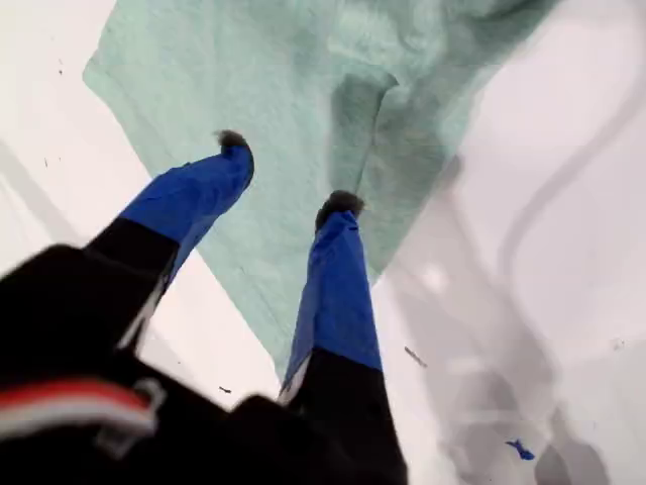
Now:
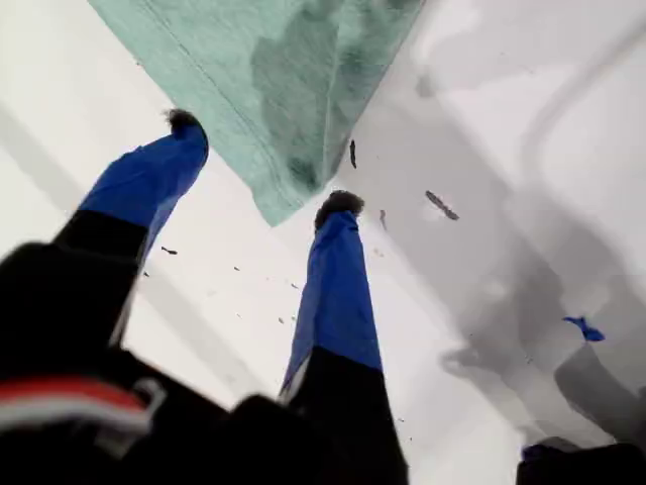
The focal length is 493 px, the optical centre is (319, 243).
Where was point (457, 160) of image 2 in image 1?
[426, 323]
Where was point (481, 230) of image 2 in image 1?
[445, 371]
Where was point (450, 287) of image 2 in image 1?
[429, 414]
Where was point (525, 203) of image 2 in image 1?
[470, 353]
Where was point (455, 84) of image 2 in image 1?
[420, 278]
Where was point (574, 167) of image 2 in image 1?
[495, 330]
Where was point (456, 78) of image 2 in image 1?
[420, 274]
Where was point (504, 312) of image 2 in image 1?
[467, 433]
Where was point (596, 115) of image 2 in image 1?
[501, 300]
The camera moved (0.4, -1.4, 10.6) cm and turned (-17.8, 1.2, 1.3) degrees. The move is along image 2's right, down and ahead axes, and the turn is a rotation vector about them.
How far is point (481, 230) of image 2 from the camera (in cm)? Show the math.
Match in image 1: (445, 371)
Lens distortion: small
Corrected for the turn = (445, 371) rotated by (17.8, -1.2, -1.3) degrees = (431, 212)
Shift in x = 431 - 481 = -50 px
Pixels from centre = 431 - 319 = 112 px
Depth = (focal length * move right - pixels from centre * move ahead) / shift = (493 * 0.4 - 112 * 10.6) / (-50) = (197.2 - 1187.2) / (-50) = -990 / (-50) = 19.8 cm
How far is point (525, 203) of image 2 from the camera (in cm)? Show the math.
Match in image 1: (470, 353)
Lens distortion: small
Corrected for the turn = (470, 353) rotated by (17.8, -1.2, -1.3) degrees = (457, 195)
Shift in x = 457 - 525 = -68 px
Pixels from centre = 457 - 319 = 138 px
Depth = (focal length * move right - pixels from centre * move ahead) / shift = (493 * 0.4 - 138 * 10.6) / (-68) = (197.2 - 1462.8) / (-68) = -1265.6 / (-68) = 18.6 cm
